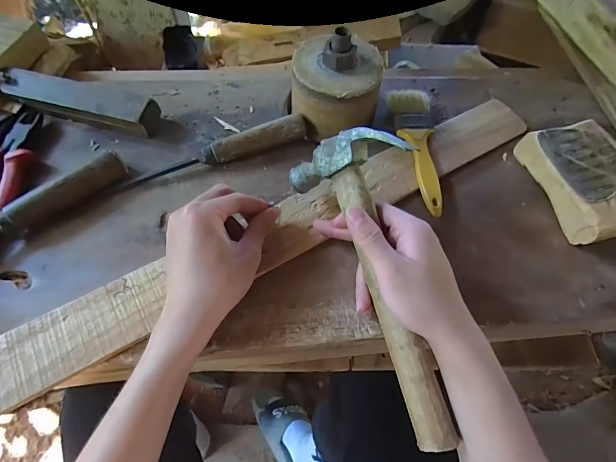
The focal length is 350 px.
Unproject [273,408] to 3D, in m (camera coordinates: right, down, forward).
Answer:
(-0.087, 0.442, 0.873)

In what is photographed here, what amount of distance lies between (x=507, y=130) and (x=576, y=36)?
0.708 feet

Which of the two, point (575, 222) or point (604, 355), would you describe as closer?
point (575, 222)

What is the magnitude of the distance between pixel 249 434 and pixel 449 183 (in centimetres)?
82.6

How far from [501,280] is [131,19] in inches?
28.41

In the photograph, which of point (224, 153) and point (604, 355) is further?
point (604, 355)

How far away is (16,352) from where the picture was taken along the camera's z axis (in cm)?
29.4

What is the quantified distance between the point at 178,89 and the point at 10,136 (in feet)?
0.637

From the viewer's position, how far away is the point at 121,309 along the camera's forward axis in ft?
1.031

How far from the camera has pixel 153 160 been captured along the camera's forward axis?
0.399 metres

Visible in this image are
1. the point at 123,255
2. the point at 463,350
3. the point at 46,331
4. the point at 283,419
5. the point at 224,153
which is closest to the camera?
the point at 463,350

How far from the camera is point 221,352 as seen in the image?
315 mm

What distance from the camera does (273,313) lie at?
325 millimetres

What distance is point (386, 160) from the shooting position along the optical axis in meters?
0.408

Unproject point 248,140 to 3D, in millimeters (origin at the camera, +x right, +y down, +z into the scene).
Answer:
(-66, -101, 391)

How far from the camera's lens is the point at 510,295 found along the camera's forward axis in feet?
1.115

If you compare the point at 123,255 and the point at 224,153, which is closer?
the point at 123,255

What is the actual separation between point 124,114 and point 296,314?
292mm

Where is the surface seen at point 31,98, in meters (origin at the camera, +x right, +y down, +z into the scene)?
(-0.329, -0.158, 0.416)

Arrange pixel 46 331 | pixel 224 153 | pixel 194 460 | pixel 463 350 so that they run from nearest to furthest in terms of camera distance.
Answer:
pixel 463 350
pixel 46 331
pixel 224 153
pixel 194 460

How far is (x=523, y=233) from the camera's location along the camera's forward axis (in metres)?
0.373

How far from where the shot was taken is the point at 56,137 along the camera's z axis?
1.334ft

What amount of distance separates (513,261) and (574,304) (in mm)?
63
